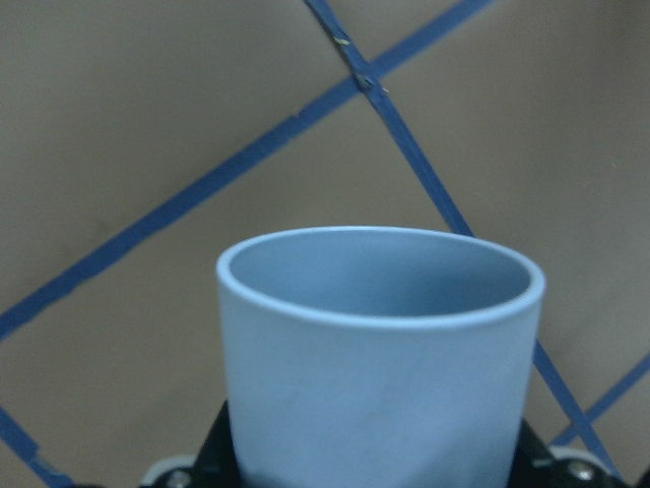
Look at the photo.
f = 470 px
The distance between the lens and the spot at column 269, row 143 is 23.1 centimeters.
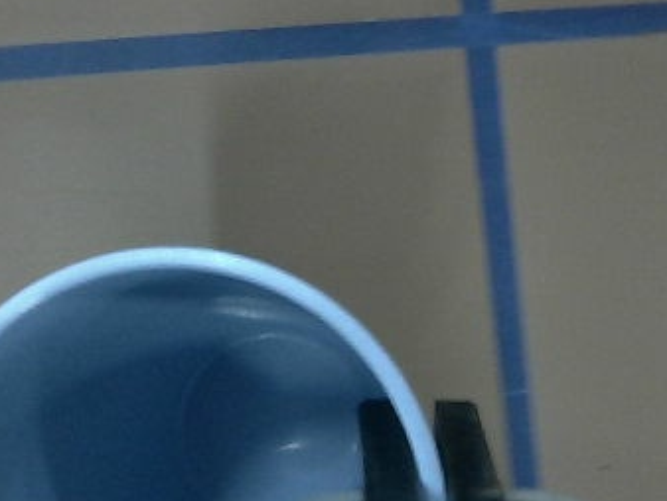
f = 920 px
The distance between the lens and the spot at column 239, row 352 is 23.2 centimeters.
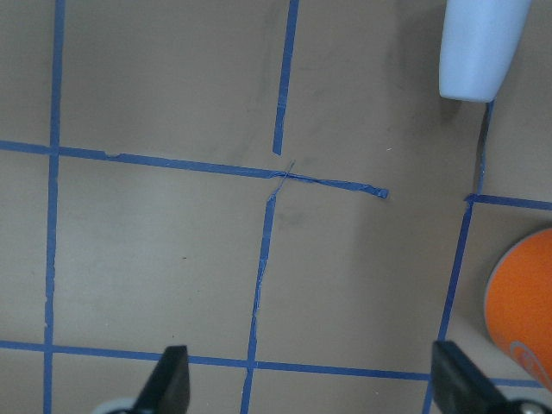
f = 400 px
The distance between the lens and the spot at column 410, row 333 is 50.1 centimeters.
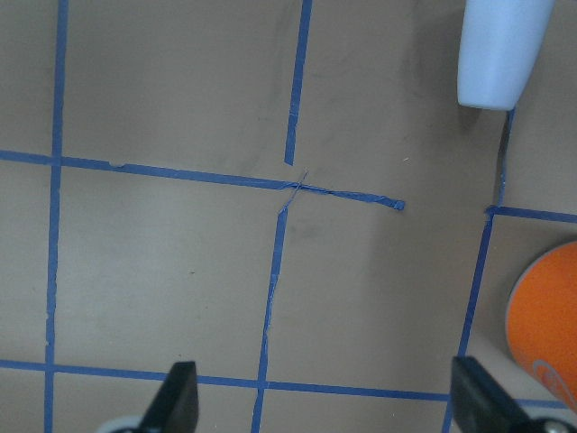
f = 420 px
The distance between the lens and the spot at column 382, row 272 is 48.0 centimeters.
